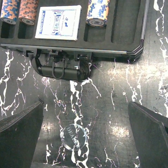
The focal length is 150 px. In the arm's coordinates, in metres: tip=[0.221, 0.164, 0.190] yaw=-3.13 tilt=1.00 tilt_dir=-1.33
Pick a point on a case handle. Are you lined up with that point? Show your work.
Case handle: at (59, 71)
Spot straight below the gripper: (110, 101)
Error right in the image ≈ -0.104 m
Error up in the image ≈ 0.063 m
Image right, in the arm's axes = (cos(yaw), sin(yaw)) = (cos(-3.13), sin(-3.13)) = (-1.000, -0.012)
Image up, in the arm's axes = (-sin(yaw), cos(yaw)) = (0.012, -1.000)
Move = error right * image right + error up * image up = -0.104 * (-1.000, -0.012) + 0.063 * (0.012, -1.000) = (0.105, -0.062) m
New position = tip + move = (0.221, 0.164) + (0.105, -0.062) = (0.326, 0.102) m
Distance to move = sqrt(0.105^2 + (-0.062)^2) = 0.122 m
Lined up (within 0.02 m)? 0.122 >= 0.02, so no
